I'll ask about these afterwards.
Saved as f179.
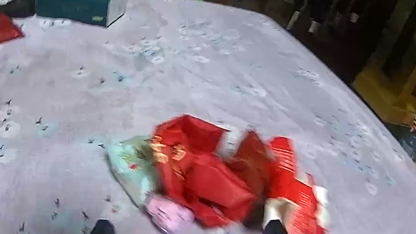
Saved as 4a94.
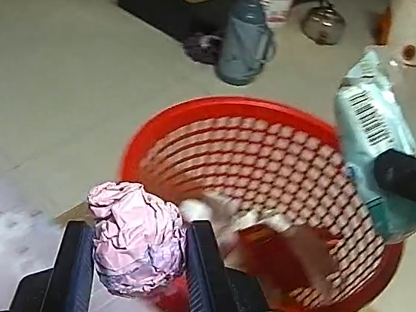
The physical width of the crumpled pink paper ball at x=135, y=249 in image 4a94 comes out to 23mm.
